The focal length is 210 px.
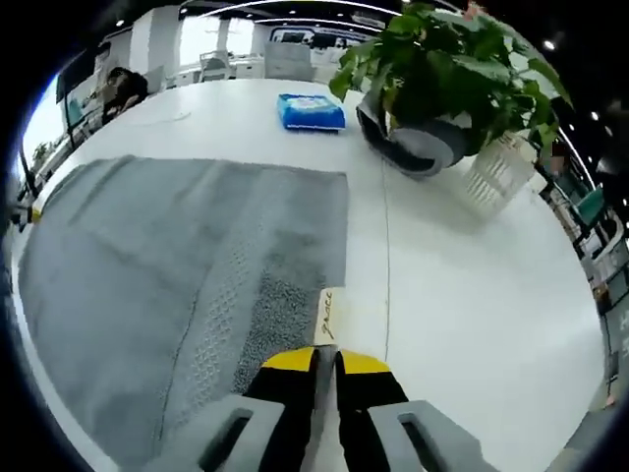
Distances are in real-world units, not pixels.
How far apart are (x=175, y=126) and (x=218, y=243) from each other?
0.377 m

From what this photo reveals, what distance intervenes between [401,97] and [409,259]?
19.0 centimetres

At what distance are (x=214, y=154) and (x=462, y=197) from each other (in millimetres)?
376

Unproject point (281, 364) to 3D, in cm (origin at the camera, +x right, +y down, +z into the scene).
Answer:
(-1.9, 5.2, 8.4)

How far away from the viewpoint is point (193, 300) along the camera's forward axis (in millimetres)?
117

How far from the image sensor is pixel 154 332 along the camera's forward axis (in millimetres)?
96

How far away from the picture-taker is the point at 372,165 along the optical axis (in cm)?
26.7

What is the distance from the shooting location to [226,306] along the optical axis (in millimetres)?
120

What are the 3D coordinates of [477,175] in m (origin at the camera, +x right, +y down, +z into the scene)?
(0.221, -0.109, 0.221)

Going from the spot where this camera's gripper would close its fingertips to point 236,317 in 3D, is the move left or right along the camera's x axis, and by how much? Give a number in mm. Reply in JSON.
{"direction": "left", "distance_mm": 65}

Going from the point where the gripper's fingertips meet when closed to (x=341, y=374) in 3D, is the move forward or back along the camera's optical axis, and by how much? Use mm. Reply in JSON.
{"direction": "back", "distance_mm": 47}

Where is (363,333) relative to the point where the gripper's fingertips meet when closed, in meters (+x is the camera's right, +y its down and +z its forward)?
(0.016, 0.000, 0.003)

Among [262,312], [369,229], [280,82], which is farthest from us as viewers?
[280,82]

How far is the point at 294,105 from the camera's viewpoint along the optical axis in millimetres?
297

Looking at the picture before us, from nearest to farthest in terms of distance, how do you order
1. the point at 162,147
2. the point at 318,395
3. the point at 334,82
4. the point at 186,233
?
the point at 318,395 < the point at 186,233 < the point at 162,147 < the point at 334,82

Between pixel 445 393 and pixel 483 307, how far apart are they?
0.321 ft

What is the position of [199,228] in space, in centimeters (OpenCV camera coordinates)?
(-10.5, -2.0, 15.4)

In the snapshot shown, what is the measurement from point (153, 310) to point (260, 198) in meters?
0.134

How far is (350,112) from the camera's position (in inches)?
16.83

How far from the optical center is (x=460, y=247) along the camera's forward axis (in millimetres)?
199

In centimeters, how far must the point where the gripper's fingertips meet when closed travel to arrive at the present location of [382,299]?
4.4

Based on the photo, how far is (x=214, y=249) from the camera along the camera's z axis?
5.68 inches

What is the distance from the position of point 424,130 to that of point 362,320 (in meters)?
0.229

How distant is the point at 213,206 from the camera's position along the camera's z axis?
17.1 cm

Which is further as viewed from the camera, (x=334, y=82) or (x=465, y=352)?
(x=334, y=82)

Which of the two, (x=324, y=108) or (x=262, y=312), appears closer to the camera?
(x=262, y=312)
